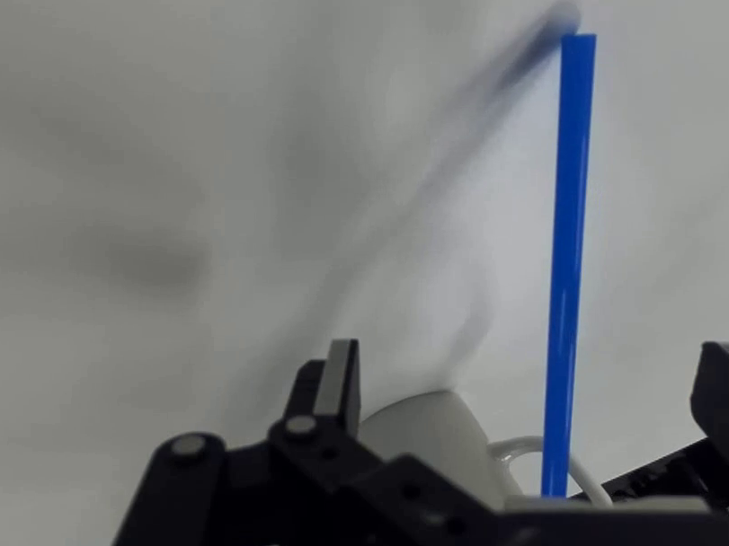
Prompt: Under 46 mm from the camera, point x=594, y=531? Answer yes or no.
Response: No

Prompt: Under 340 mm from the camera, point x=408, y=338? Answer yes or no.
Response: Yes

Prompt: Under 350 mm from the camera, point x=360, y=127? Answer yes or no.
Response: Yes

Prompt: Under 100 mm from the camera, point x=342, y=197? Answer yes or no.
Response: No

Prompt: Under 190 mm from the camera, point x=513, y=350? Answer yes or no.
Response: No

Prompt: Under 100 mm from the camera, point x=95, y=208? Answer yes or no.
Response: No

